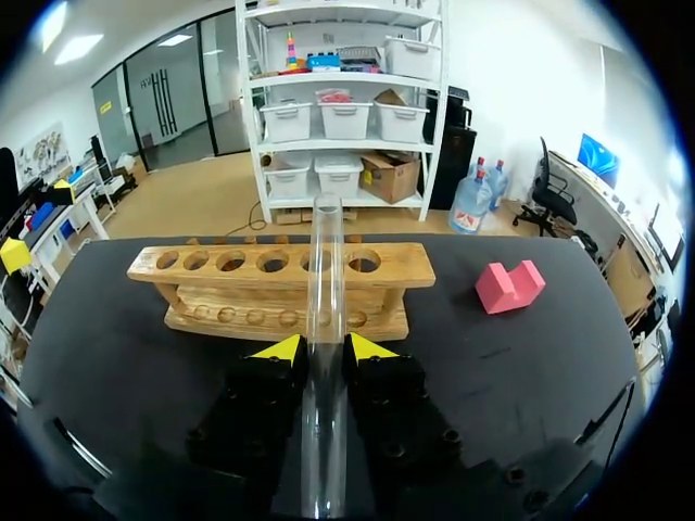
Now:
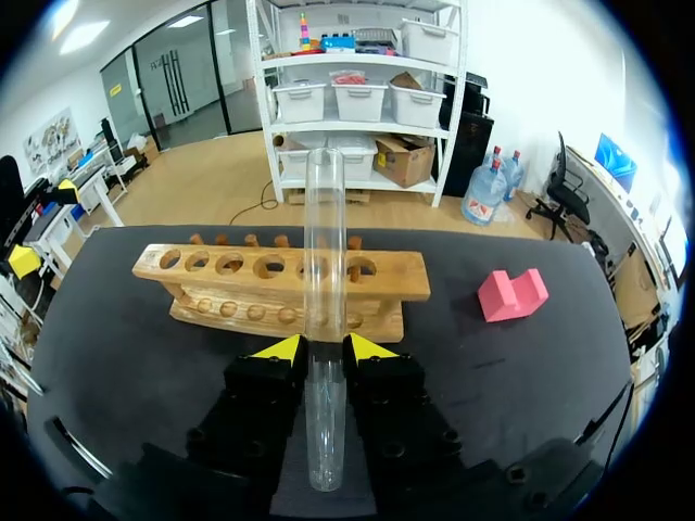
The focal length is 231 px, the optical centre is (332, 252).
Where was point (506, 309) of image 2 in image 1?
[506, 298]
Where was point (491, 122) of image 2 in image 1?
[474, 133]
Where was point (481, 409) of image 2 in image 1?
[494, 399]
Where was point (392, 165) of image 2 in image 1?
[378, 182]
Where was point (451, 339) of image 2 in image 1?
[455, 333]
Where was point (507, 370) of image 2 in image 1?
[514, 359]
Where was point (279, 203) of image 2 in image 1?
[267, 223]
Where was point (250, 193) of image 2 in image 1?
[238, 214]
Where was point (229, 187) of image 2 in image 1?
[217, 208]
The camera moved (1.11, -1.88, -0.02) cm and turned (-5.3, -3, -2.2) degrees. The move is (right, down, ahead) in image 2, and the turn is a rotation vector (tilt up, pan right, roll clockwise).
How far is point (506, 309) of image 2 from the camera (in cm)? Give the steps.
In image 1: (506, 298)
Lens distortion: too large to triangulate
Depth ≈ 18.0 cm
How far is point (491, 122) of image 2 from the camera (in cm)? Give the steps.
In image 1: (474, 133)
Lens distortion: too large to triangulate
Depth ≈ 110.8 cm
